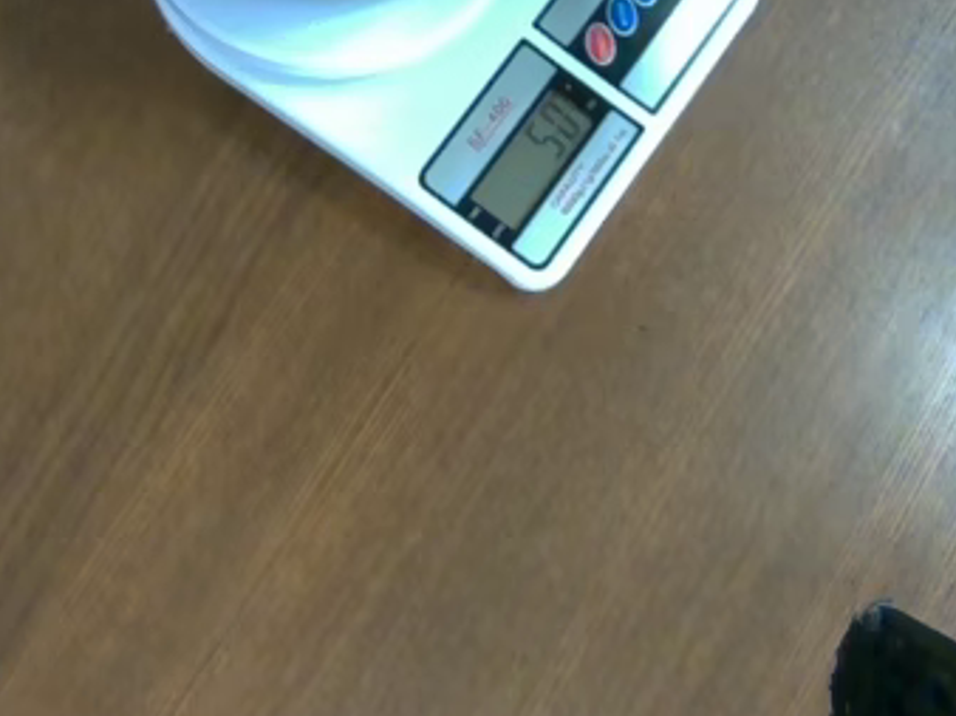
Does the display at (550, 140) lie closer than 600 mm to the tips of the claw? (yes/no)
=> Yes
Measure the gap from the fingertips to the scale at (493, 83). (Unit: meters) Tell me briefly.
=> The Euclidean distance from the gripper fingertips to the scale at (493, 83) is 0.266 m.
